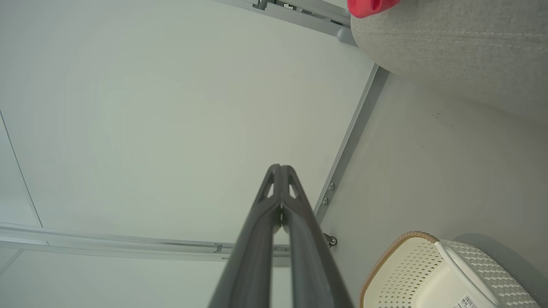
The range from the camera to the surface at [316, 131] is 30 inches.
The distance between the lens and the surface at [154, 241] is 35 inches.
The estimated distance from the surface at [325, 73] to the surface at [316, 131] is 8 inches.
